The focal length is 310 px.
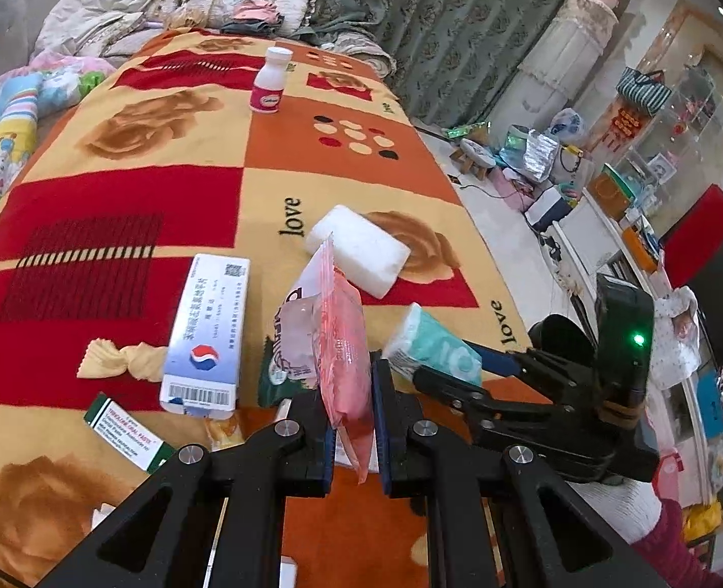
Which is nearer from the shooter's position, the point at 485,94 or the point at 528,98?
the point at 528,98

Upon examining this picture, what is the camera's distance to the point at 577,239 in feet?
4.974

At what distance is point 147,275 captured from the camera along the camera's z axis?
21.0cm

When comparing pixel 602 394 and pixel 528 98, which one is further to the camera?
pixel 528 98

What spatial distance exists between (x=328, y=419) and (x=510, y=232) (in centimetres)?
179.3

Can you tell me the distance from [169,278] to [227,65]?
0.558m

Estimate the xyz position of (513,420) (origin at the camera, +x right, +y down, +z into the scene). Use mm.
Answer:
(88, 73, 155)

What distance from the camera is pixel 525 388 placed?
0.300m

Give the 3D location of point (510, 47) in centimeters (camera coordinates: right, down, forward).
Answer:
(112.0, -182.2, 157.5)

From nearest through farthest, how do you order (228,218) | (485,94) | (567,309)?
1. (228,218)
2. (567,309)
3. (485,94)

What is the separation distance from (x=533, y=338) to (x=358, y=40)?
4.817 ft

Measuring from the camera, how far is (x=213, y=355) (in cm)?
17.3

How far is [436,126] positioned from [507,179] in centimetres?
78.8

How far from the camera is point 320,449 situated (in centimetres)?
7.4

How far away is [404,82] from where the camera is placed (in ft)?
5.926

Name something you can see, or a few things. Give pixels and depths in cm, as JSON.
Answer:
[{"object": "yellow candy wrapper", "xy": [117, 359], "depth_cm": 15.4}, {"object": "pink plastic wrapper", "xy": [340, 349], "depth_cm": 9.9}]

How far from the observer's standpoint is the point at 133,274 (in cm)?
20.5

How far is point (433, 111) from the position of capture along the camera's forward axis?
6.778ft
